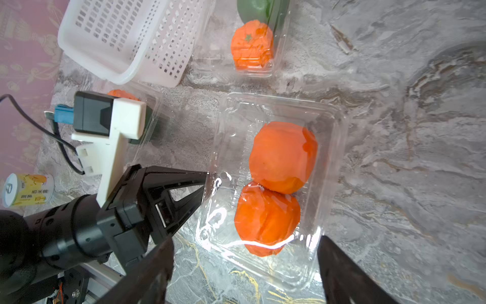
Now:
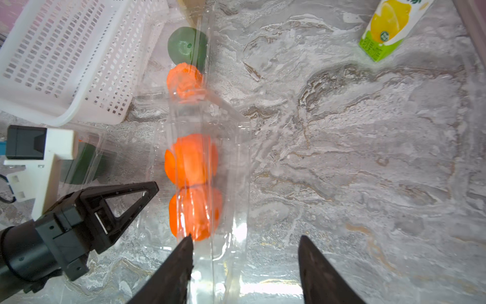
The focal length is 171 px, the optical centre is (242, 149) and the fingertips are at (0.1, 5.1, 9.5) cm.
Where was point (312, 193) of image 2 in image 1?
[402, 220]
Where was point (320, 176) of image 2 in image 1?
[420, 200]
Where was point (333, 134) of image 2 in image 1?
[458, 147]
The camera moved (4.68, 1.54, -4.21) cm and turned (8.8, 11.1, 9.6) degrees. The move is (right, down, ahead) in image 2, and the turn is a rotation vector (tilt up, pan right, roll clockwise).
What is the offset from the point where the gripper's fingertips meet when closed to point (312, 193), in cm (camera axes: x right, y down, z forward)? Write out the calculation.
Match in image 1: (402, 220)
Lens distortion: small
Without the rotation = (402, 220) rotated by (-8.8, -11.1, -9.6) degrees = (366, 216)
Parallax in x = 366 - 312 = 54 px
Pixels from centre = 366 - 242 = 124 px
Depth = (focal length × move right - pixels from centre × move ahead) / parallax = (171 × 4.68 - 124 × (-4.21)) / 54 = (800.28 - (-522.04)) / 54 = 1322.32 / 54 = 24.5 cm
Right of the camera ≈ 10.0 cm
Down from the camera ≈ 5.9 cm
Offset = (right, down, depth) - fingertips = (10.0, 5.9, 24.5) - (0.1, 5.1, 9.5) = (9.9, 0.8, 15.0) cm
Would closing now pinch that exact spot? no
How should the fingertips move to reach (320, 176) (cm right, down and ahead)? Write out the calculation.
Match in image 1: (420, 200)
Lens distortion: small
Without the rotation = (420, 200) rotated by (-8.8, -11.1, -9.6) degrees = (374, 194)
Parallax in x = 374 - 320 = 54 px
Pixels from centre = 374 - 242 = 132 px
Depth = (focal length × move right - pixels from centre × move ahead) / parallax = (171 × 4.68 - 132 × (-4.21)) / 54 = (800.28 - (-555.72)) / 54 = 1356 / 54 = 25.1 cm
Right of the camera ≈ 11.4 cm
Down from the camera ≈ 3.7 cm
Offset = (right, down, depth) - fingertips = (11.4, 3.7, 25.1) - (0.1, 5.1, 9.5) = (11.3, -1.4, 15.6) cm
Would closing now pinch that exact spot? no
